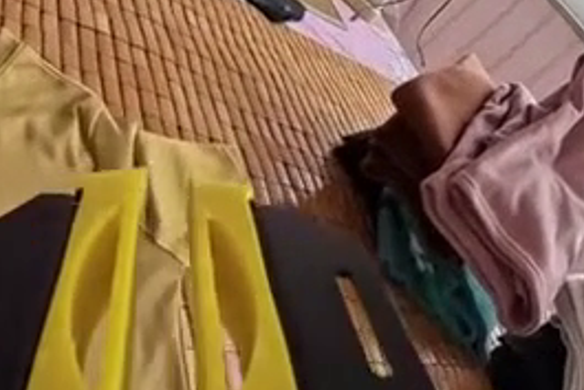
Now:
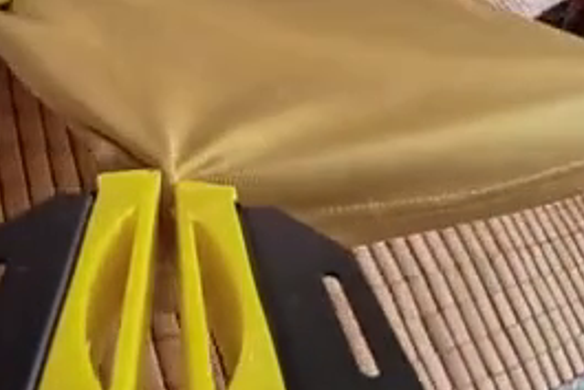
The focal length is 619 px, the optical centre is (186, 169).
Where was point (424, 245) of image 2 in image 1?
hidden
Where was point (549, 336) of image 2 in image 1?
out of view
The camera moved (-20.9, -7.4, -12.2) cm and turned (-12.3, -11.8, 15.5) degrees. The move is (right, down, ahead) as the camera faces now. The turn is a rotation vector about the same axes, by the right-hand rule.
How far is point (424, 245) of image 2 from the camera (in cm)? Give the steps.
Same point in image 1: hidden, so can't triangulate
Estimated depth ≈ 59.8 cm
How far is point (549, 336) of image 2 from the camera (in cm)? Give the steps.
Same point in image 1: out of view, so can't triangulate
Estimated depth ≈ 57.8 cm
